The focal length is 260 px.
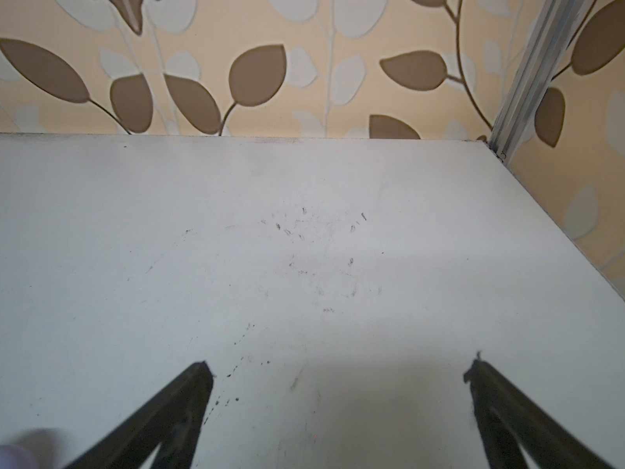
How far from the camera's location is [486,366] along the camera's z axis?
0.084 m

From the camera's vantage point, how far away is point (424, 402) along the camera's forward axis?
0.562 ft

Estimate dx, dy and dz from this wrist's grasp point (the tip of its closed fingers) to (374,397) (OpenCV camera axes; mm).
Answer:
(34, 55, 81)

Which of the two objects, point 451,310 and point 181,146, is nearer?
point 451,310

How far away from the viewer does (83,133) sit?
1.596 feet

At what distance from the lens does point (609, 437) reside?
0.486 ft

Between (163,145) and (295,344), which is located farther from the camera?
(163,145)

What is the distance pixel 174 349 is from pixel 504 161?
0.559 m

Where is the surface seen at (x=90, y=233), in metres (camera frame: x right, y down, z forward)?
(-0.234, -0.001, 0.306)

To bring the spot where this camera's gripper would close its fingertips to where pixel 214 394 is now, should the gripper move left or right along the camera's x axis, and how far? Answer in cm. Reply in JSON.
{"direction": "left", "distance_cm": 7.3}

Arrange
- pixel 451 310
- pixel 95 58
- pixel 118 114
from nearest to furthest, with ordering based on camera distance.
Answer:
pixel 451 310 < pixel 95 58 < pixel 118 114

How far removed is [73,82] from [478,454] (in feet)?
2.228

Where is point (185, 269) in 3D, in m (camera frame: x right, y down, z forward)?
(-0.118, 0.031, 0.263)

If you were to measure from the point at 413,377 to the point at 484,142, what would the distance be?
16.08 inches

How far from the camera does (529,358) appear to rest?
184 mm

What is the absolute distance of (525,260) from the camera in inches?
9.65

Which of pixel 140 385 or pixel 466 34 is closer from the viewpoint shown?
pixel 140 385

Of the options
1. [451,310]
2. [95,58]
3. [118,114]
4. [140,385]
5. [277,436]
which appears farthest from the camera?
[118,114]

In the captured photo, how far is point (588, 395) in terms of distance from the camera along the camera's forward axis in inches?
6.46

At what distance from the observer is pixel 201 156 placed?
42.0cm

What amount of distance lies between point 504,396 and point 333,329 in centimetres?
14.7

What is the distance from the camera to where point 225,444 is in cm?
16.7

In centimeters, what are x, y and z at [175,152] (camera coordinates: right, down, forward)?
(-21.0, -12.1, 43.1)

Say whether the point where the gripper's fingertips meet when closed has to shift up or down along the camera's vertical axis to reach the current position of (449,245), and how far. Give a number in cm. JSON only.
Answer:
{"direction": "up", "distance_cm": 3.7}

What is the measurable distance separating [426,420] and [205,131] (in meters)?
0.515

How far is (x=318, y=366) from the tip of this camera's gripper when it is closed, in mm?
106

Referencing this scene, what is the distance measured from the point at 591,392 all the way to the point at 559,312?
0.061 metres
